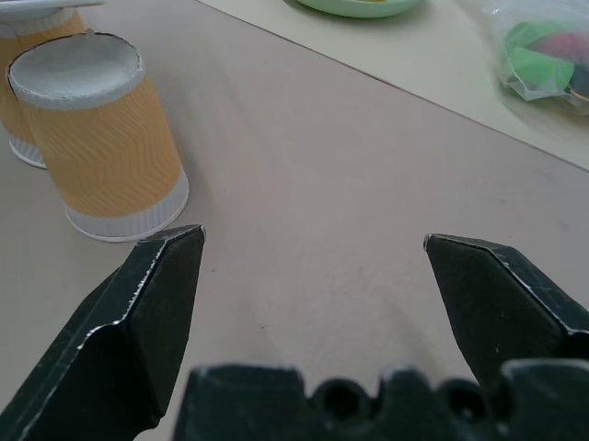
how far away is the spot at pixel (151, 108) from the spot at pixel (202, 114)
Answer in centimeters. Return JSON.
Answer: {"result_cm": 12.3}
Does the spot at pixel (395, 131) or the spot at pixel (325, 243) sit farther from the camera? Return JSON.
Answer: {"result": "spot at pixel (395, 131)"}
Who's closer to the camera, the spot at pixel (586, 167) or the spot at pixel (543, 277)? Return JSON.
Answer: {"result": "spot at pixel (543, 277)"}
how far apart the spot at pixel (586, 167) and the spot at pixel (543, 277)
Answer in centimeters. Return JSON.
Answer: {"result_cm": 30.2}
